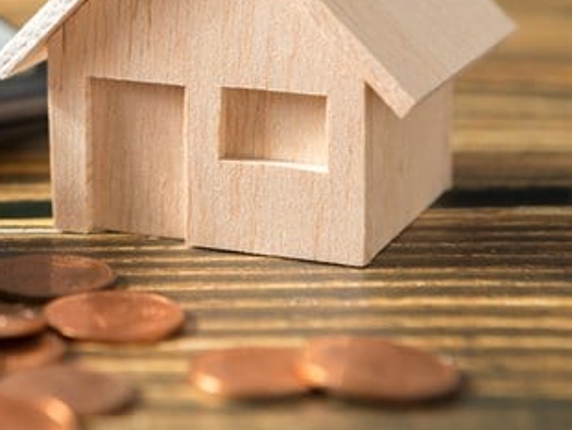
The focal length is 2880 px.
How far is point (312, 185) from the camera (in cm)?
37.1
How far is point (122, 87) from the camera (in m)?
0.384
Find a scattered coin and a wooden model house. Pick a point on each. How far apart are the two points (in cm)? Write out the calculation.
Scattered coin: pixel (377, 370), depth ~ 33.3 cm
Wooden model house: pixel (257, 59), depth ~ 37.1 cm
Gap in the image plane ~ 3.7 cm
Depth gap = 37.1 - 33.3 = 3.8 cm
Straight-line distance = sqrt(gap in the image plane**2 + depth gap**2) = sqrt(3.7**2 + 3.8**2) = 5.3 cm
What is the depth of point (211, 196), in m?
0.377
